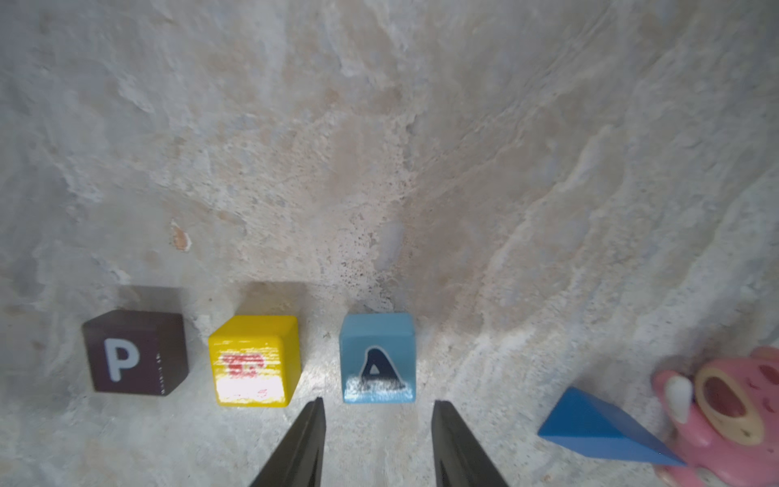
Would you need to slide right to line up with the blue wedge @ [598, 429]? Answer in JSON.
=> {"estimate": true}
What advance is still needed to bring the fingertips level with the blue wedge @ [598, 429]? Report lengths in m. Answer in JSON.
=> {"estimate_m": 0.007}
